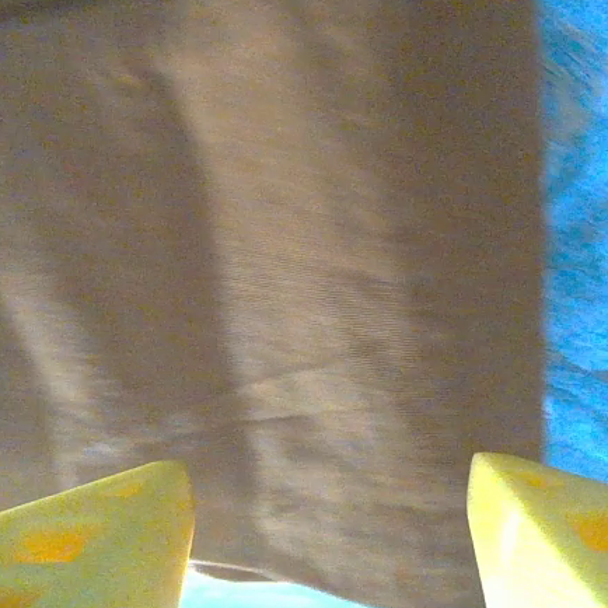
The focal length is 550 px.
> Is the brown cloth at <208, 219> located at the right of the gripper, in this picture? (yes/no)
no
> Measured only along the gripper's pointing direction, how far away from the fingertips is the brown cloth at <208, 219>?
0.106 m
